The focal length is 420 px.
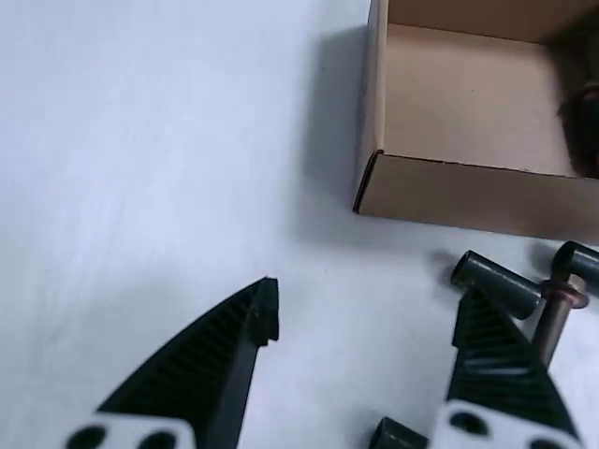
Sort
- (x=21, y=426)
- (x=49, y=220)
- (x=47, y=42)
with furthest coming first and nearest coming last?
(x=47, y=42), (x=49, y=220), (x=21, y=426)

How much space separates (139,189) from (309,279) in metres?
0.099

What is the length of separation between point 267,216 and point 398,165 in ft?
0.237

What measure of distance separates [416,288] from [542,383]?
0.120m

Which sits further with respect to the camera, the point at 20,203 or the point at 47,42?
the point at 47,42

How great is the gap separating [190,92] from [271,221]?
0.100 m

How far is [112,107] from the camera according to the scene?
0.243 m

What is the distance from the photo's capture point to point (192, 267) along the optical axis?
0.655ft

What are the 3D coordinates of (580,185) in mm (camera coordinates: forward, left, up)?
(177, -117, 16)

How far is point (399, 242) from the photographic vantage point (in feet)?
0.707

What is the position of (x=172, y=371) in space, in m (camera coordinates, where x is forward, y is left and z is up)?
(0.092, 0.028, -0.032)

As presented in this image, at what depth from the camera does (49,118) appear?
0.236 m

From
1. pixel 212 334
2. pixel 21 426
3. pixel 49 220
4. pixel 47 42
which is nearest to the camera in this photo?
pixel 212 334

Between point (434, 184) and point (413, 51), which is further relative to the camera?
point (413, 51)

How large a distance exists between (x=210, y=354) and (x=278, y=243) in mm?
114

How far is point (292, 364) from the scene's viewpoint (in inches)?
7.19

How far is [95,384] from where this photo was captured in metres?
0.173

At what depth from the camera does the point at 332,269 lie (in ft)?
0.674

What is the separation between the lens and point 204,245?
20.6 cm

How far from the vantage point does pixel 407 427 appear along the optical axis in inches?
6.86

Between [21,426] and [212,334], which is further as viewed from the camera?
[21,426]

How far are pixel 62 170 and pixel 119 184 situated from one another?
3.1 cm

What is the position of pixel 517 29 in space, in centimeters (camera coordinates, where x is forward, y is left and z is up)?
(28.7, -14.7, 13.2)
